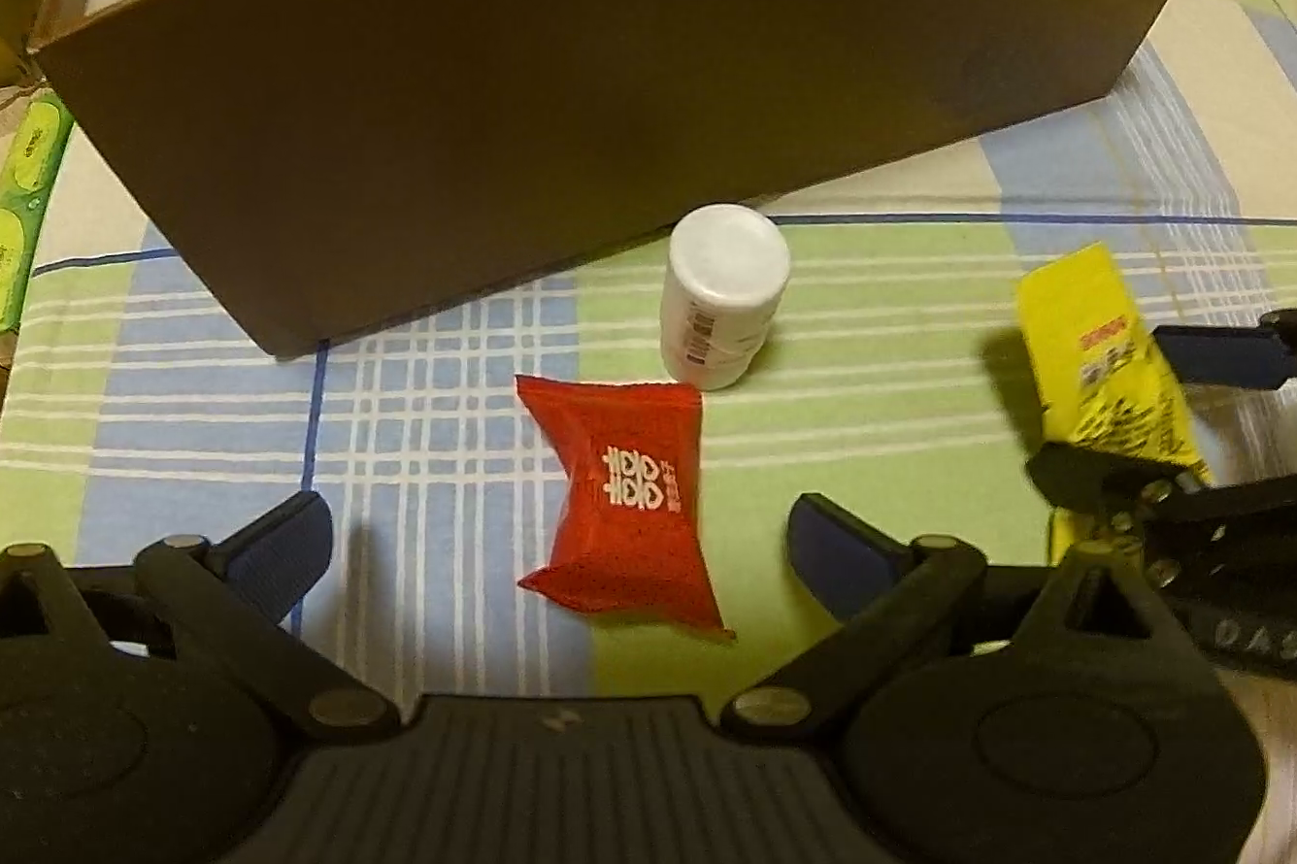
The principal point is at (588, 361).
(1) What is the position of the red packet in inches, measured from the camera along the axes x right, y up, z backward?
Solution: (0.5, -1.4, -5.9)
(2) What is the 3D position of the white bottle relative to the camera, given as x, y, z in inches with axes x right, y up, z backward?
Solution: (1.3, 0.3, -5.9)
